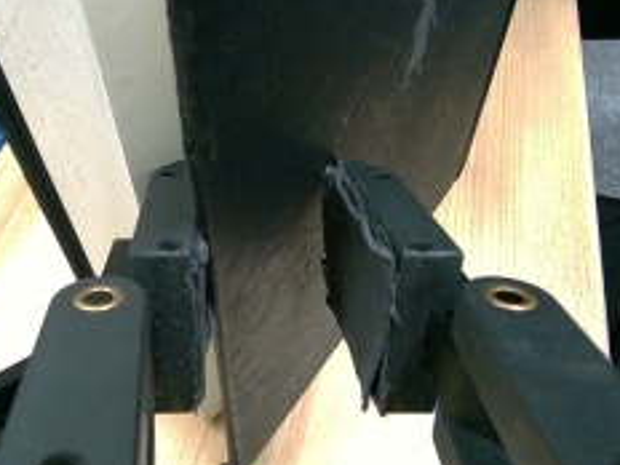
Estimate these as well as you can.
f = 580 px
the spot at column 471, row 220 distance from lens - 223 millimeters
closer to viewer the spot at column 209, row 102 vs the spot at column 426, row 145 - the spot at column 209, row 102
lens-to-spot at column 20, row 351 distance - 186 millimeters
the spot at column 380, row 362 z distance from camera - 89 millimeters
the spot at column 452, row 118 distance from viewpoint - 194 millimeters
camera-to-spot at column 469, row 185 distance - 235 millimeters
